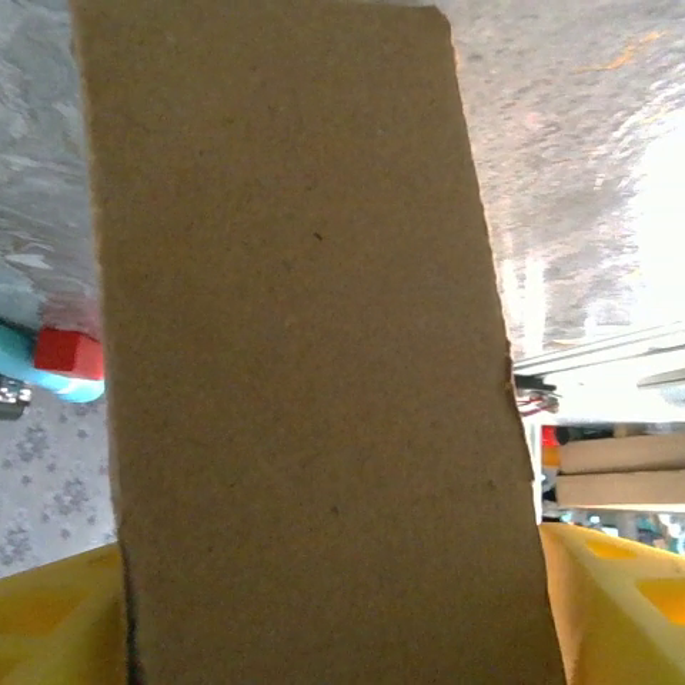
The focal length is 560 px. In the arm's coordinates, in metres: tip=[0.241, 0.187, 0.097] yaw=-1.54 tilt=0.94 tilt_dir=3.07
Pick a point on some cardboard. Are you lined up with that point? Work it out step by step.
Cardboard: at (327, 513)
Spot straight below the gripper: (410, 88)
Gap right in the image: about -0.005 m
Gap up in the image: about 0.024 m (measured in the arm's xy plane; from this camera angle, the point appears below the landing spot)
Image right, in the arm's axes = (cos(yaw), sin(yaw)) = (cos(-1.54), sin(-1.54)) = (0.031, -1.000)
Image up, in the arm's axes = (-sin(yaw), cos(yaw)) = (1.000, 0.031)
Move = gap right * image right + gap up * image up = -0.005 * (0.031, -1.000) + 0.024 * (1.000, 0.031) = (0.024, 0.006) m
Target = tip + move = (0.241, 0.187) + (0.024, 0.006) = (0.265, 0.193) m
Length of the move = sqrt(0.024^2 + 0.006^2) = 0.025 m
Lined up (within 0.02 m)? 0.025 >= 0.02, so no
